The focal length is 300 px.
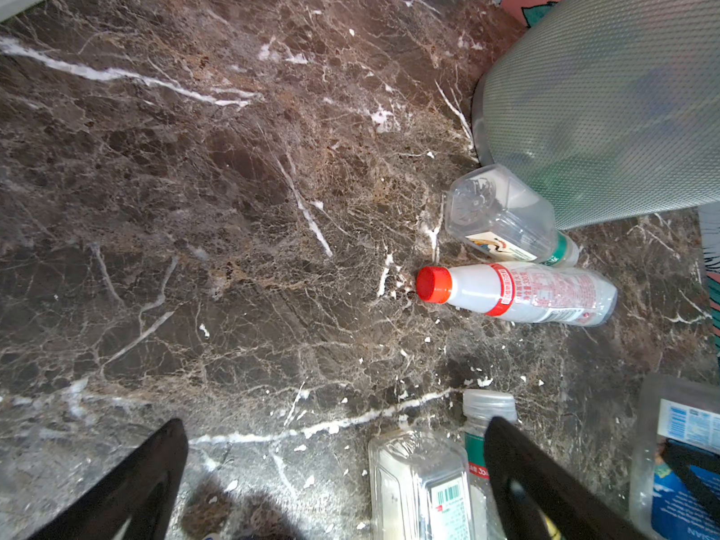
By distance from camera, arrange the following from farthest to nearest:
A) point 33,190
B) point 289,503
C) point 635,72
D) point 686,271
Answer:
point 686,271
point 635,72
point 289,503
point 33,190

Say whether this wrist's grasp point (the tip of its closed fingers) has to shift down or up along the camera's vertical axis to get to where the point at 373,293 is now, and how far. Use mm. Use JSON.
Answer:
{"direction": "up", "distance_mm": 29}

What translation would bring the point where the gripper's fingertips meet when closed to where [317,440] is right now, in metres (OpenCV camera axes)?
(-0.023, 0.070, 0.132)

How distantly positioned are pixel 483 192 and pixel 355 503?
0.260 m

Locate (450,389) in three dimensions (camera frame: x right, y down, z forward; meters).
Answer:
(0.082, 0.104, 0.293)

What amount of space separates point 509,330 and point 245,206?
29.2cm

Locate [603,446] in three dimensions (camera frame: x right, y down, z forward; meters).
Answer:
(0.286, 0.195, 0.394)

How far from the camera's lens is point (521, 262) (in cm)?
31.3

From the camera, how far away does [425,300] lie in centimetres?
27.6

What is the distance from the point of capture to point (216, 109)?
0.219 metres

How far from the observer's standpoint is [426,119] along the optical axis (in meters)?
0.325

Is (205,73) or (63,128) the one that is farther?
(205,73)

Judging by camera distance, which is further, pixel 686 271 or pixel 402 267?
pixel 686 271

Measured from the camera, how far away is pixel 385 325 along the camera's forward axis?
0.269m

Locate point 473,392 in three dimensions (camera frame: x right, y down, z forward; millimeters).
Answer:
(95, 97, 271)

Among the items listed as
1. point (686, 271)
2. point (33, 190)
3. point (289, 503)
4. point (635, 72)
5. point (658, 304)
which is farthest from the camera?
point (686, 271)

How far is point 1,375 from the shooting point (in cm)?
14.7

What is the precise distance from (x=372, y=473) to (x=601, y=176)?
301 mm

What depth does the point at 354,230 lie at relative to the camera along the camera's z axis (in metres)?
0.265

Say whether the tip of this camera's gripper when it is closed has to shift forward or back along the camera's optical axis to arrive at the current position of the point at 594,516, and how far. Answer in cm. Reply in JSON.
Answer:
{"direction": "back", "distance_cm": 3.0}

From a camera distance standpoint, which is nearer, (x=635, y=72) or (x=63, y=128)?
(x=63, y=128)

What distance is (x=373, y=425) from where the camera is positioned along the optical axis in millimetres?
251

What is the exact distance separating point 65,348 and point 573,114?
1.331 feet

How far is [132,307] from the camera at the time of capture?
0.179 meters

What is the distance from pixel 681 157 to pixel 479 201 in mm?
136

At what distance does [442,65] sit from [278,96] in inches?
8.23

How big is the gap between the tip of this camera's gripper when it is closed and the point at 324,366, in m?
0.144
